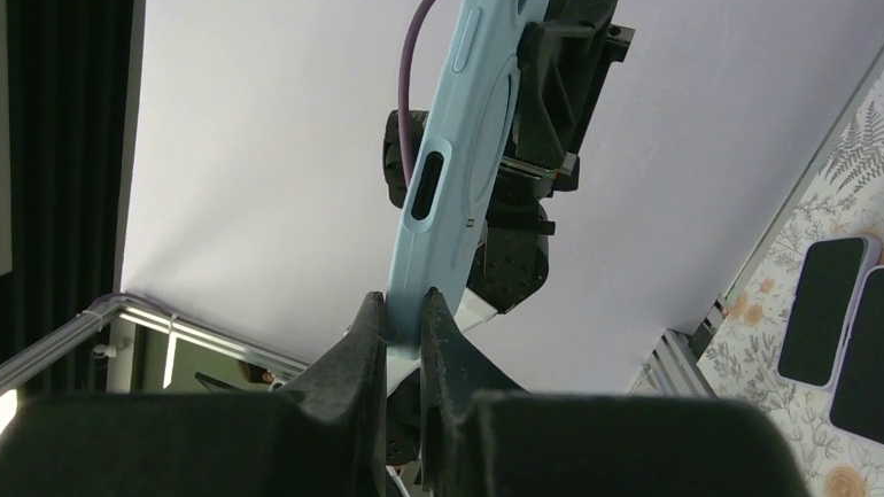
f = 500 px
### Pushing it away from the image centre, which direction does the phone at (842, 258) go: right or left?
Right.

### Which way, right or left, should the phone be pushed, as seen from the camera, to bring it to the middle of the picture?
Left.

